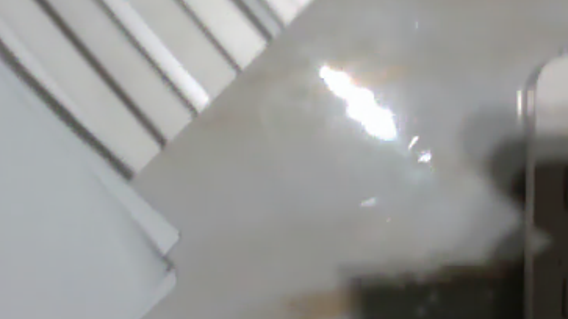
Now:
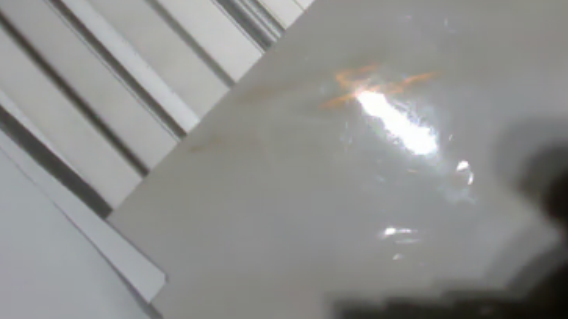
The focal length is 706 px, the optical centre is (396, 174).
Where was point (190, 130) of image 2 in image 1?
[201, 109]
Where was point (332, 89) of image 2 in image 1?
[321, 78]
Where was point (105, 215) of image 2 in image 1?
[128, 179]
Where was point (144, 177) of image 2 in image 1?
[162, 147]
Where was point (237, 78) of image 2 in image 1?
[243, 66]
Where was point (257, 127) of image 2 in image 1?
[258, 106]
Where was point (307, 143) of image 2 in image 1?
[299, 121]
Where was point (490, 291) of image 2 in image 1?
[443, 246]
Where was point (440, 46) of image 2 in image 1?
[411, 46]
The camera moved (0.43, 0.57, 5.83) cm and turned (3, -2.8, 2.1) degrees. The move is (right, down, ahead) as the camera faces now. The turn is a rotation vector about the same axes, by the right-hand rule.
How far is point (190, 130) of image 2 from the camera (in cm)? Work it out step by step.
In image 1: (201, 109)
Lens distortion: small
Corrected for the turn = (201, 109) rotated by (-3, 2.8, -2.1) degrees = (237, 153)
Disparity in x = 237 − 190 = 47 px
Pixels from centre = 237 − 396 = -159 px
Depth = (focal length × move right − pixels from centre × move ahead) / disparity = (706 × 0.43 − (-159) × 5.83) / 47 = (303.58 − (-926.97)) / 47 = 1230.55 / 47 = 26.2 cm
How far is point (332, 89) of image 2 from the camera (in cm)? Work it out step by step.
In image 1: (321, 78)
Lens distortion: small
Corrected for the turn = (321, 78) rotated by (-3, 2.8, -2.1) degrees = (353, 118)
Disparity in y = 118 − 89 = 29 px
Pixels from centre = 118 − 174 = -56 px
Depth = (focal length × move down − pixels from centre × move ahead) / disparity = (706 × 0.57 − (-56) × 5.83) / 29 = (402.42 − (-326.48)) / 29 = 728.9 / 29 = 25.1 cm
